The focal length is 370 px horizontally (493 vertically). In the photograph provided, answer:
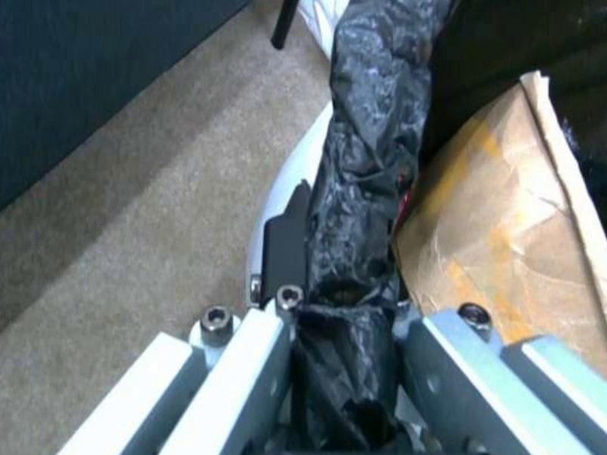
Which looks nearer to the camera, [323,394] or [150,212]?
[323,394]

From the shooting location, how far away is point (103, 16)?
0.236 meters

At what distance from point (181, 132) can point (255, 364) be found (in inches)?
20.87

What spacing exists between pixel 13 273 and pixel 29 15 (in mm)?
329

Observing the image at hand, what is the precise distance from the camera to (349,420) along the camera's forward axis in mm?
82

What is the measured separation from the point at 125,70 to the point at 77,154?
0.872ft

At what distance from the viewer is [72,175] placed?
481mm

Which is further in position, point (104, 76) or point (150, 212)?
point (150, 212)

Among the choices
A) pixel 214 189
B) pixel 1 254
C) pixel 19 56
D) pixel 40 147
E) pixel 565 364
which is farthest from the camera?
pixel 214 189

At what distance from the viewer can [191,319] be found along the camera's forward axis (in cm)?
48.3

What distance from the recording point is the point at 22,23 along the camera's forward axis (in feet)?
0.625

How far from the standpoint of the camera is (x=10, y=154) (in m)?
0.233

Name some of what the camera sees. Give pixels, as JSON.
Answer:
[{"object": "cardboard tray", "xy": [519, 226]}]

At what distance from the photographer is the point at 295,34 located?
67.8 cm

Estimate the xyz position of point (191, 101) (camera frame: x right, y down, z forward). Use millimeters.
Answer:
(-179, -152, 581)

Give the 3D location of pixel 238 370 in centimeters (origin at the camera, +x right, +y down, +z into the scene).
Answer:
(-1.3, 2.2, 7.6)

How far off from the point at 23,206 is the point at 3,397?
17.2 cm

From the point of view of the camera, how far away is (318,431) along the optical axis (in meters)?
0.088
